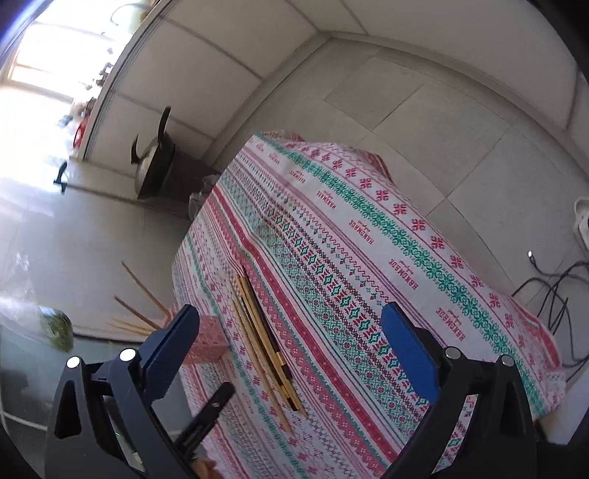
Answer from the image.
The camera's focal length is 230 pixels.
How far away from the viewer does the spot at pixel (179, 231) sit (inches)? 41.3
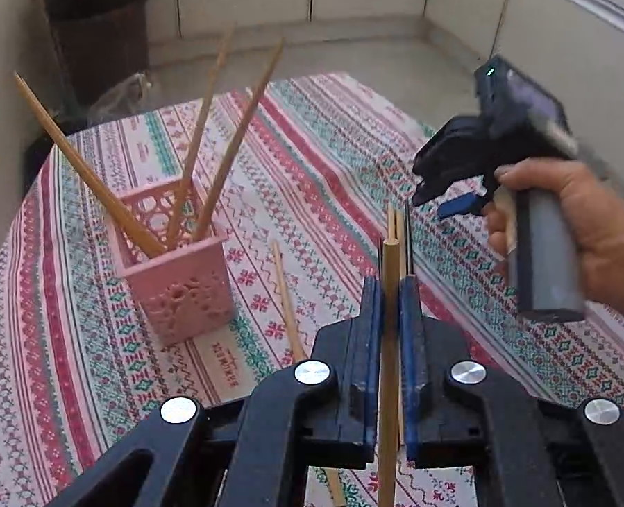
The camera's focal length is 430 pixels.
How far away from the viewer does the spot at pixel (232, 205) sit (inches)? 16.7
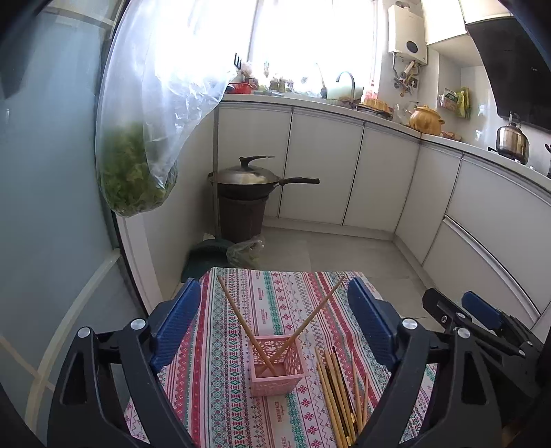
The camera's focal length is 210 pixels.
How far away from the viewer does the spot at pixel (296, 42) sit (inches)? 50.6
